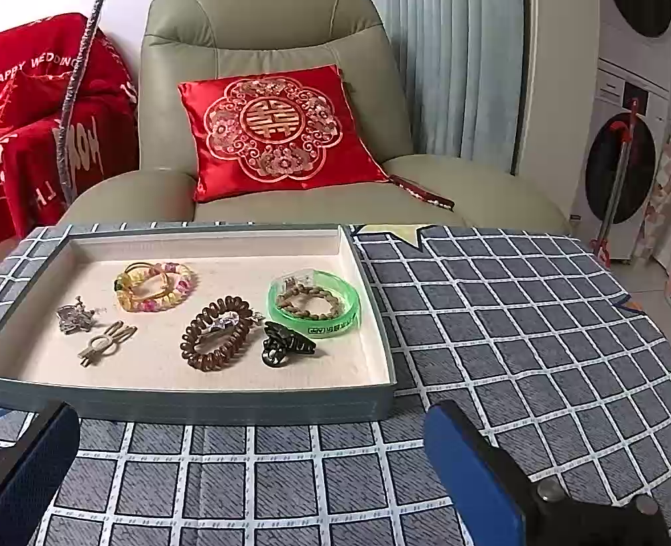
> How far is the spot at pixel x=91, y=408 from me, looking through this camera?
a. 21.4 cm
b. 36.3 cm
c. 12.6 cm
a
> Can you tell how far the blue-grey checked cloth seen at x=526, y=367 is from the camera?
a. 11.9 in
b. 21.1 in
a
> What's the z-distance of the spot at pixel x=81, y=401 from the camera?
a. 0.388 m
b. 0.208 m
b
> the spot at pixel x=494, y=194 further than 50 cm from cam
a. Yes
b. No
a
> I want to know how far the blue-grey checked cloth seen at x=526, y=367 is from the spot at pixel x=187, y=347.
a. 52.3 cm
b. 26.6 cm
b
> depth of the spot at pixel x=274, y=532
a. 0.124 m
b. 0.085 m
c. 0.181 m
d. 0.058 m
c
